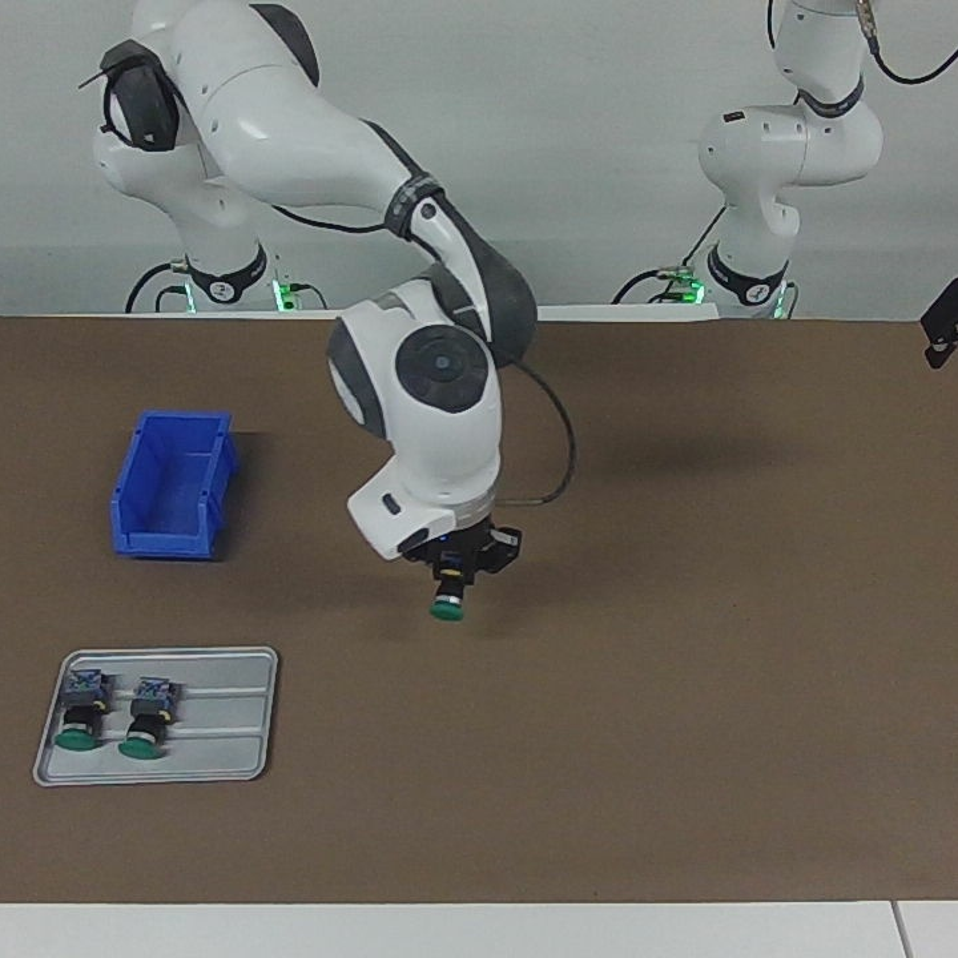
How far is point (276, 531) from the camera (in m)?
1.020
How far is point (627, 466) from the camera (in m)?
1.089
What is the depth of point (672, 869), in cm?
80.2
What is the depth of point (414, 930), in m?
0.770
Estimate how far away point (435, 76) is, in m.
1.565
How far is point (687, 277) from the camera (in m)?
1.422
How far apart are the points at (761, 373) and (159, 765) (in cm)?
92.9
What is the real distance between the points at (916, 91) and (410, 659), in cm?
153.0
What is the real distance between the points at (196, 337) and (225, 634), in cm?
49.4
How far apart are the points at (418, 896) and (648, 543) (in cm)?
47.9
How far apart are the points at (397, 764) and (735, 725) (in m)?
0.367
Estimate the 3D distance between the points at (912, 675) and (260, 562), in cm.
76.7
